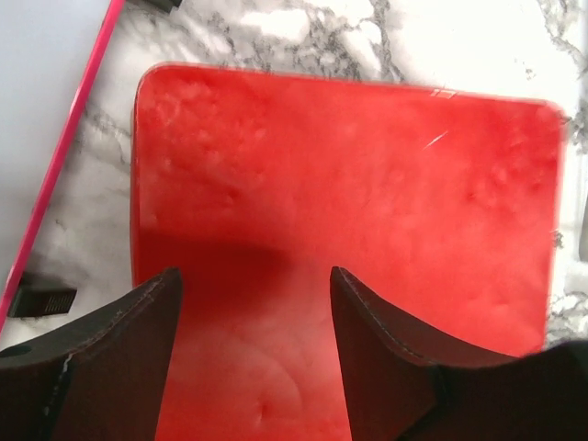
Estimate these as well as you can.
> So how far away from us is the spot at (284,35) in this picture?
22.3 cm.
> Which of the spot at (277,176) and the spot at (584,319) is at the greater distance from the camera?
The spot at (584,319).
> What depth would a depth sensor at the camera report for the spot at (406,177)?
17.8 cm.
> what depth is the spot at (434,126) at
17.9 cm.
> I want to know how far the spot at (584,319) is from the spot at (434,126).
32.3 cm.
